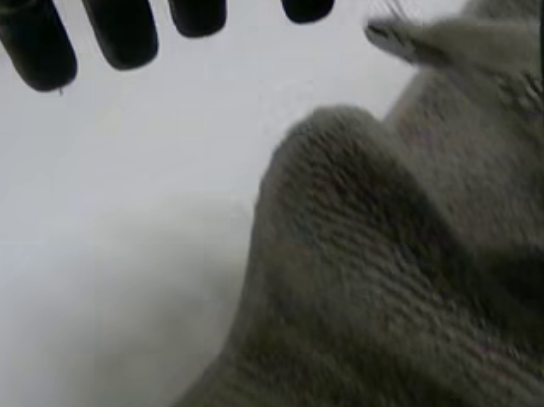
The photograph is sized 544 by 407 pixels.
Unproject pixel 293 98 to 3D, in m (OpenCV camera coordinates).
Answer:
(0.014, -0.065, 0.419)

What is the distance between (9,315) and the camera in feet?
0.97

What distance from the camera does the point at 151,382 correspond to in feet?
0.83

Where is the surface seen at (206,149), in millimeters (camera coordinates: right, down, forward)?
(-37, -30, 384)

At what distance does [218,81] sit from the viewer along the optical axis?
45.2cm

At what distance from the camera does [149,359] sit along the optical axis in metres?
0.26

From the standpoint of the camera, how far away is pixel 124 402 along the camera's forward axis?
0.810ft

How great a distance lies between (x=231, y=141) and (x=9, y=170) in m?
0.13

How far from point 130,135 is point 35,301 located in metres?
0.14

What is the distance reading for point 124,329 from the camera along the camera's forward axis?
0.28 m

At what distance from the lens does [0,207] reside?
0.37m

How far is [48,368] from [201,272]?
73 millimetres

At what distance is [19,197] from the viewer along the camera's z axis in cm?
37.1

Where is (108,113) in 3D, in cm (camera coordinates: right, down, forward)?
(-10.4, -5.7, 43.8)

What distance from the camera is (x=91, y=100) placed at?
1.506 feet

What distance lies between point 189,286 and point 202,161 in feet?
0.33
